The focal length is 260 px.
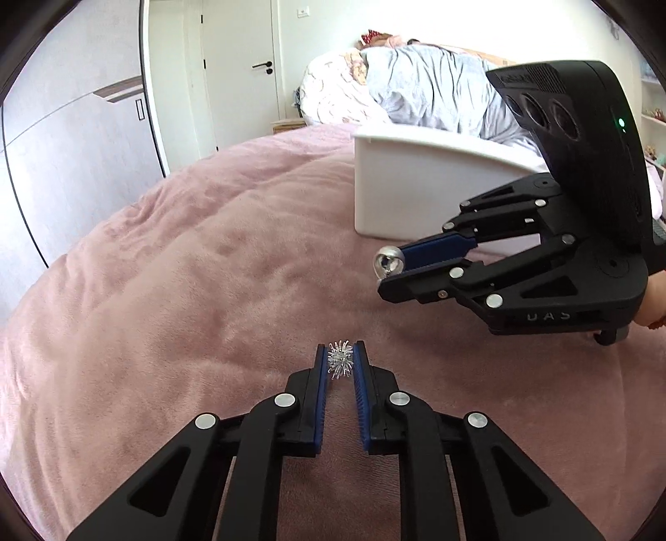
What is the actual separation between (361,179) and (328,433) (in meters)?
0.192

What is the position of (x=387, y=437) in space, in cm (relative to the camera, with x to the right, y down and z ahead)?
(1.6, 4.5, 6.7)

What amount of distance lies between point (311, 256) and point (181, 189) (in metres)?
0.238

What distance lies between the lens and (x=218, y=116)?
179.2 centimetres

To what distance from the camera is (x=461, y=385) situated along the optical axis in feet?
0.439

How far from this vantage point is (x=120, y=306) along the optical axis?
16.4 centimetres

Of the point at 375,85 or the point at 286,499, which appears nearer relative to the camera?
the point at 286,499

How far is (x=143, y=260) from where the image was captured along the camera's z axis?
211 mm

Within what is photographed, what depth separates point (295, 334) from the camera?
0.159 meters

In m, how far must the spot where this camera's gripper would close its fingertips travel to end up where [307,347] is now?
0.028

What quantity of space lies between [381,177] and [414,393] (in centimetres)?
16.7

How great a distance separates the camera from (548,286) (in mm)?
79

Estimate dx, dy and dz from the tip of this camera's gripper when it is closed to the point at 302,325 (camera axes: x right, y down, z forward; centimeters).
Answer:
(-2.2, -1.0, 3.4)

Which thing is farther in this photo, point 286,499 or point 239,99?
point 239,99

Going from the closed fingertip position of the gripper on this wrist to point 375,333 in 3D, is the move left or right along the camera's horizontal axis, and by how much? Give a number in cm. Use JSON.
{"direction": "right", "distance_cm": 2.6}

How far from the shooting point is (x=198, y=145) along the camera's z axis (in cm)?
190.2

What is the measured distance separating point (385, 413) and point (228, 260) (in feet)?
0.596

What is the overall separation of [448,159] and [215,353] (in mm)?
221

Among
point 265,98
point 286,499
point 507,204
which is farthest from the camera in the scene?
point 265,98

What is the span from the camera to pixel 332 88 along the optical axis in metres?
0.742

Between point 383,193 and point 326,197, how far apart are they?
0.102 metres

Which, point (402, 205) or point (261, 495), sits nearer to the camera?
point (261, 495)

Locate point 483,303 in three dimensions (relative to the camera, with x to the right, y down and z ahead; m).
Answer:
(0.064, 0.007, 0.098)

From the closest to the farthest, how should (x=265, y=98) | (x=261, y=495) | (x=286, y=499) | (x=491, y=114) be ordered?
1. (x=261, y=495)
2. (x=286, y=499)
3. (x=491, y=114)
4. (x=265, y=98)

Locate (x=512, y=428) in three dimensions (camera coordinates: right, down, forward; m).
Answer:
(0.104, 0.083, 0.107)

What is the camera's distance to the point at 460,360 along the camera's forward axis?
146 mm

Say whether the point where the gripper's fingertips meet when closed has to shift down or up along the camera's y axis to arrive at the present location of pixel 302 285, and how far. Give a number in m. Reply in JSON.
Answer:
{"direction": "up", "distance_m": 0.036}
